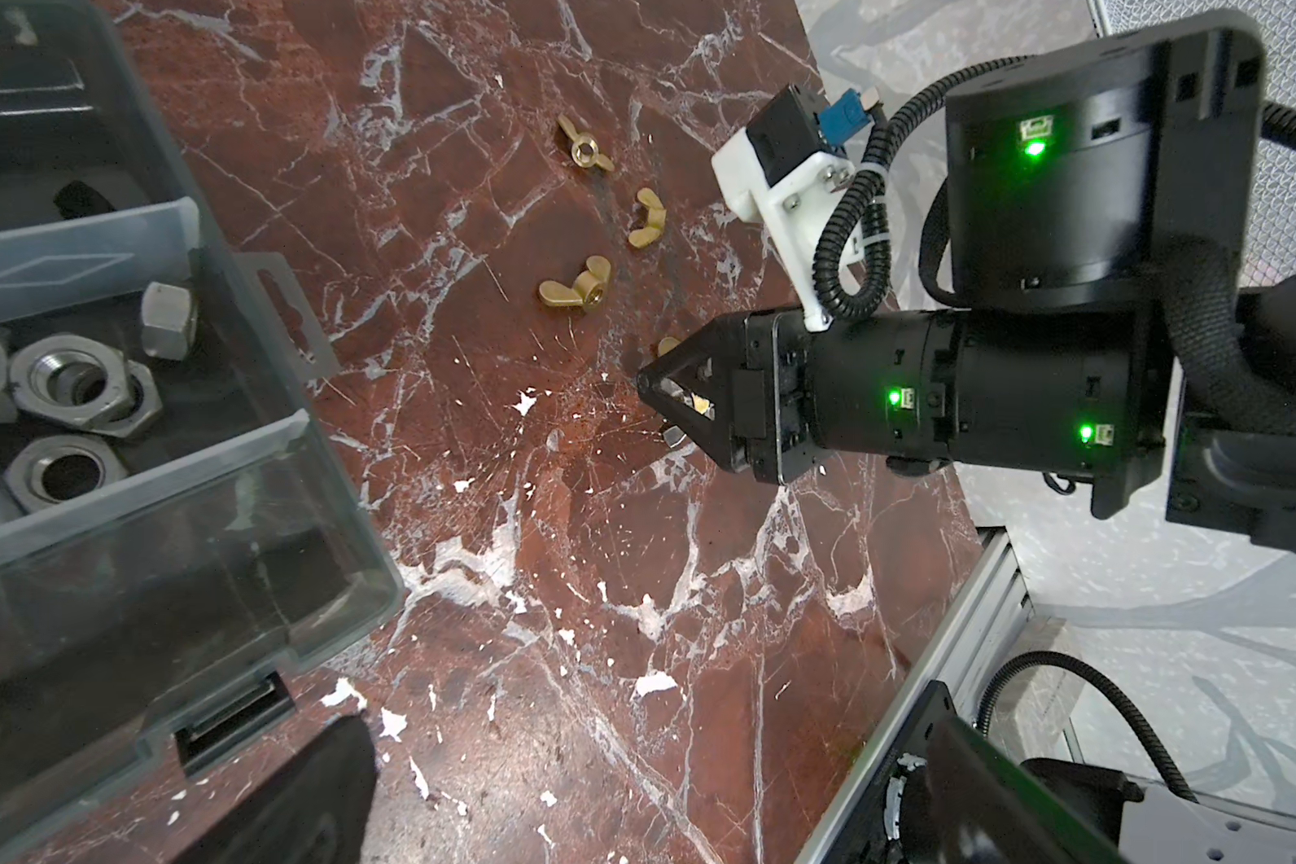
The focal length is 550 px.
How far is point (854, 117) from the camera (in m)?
0.21
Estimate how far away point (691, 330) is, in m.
0.36
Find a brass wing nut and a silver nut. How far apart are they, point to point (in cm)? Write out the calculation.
Brass wing nut: at (586, 153), depth ≈ 31.7 cm
Silver nut: at (70, 384), depth ≈ 16.5 cm
Gap in the image plane ≈ 19.5 cm
Depth gap = 31.7 - 16.5 = 15.2 cm
Distance = √(gap in the image plane² + depth gap²) = √(19.5² + 15.2²) = 24.7 cm
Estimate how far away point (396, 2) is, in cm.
26.7
